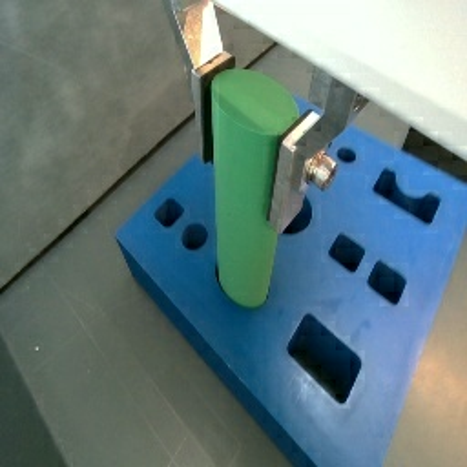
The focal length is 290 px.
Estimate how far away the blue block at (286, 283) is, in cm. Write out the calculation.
Physical span: about 24.1 cm
Edges: (124, 225), (427, 333)
Span in the image = sqrt((427 - 124)^2 + (333 - 225)^2) = 322 px
Depth = focal length * physical span / span in the image = 290 * 24.1 / 322 = 21.7 cm
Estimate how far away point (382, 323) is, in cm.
19.6
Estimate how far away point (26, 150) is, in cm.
29.9
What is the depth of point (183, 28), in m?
0.124
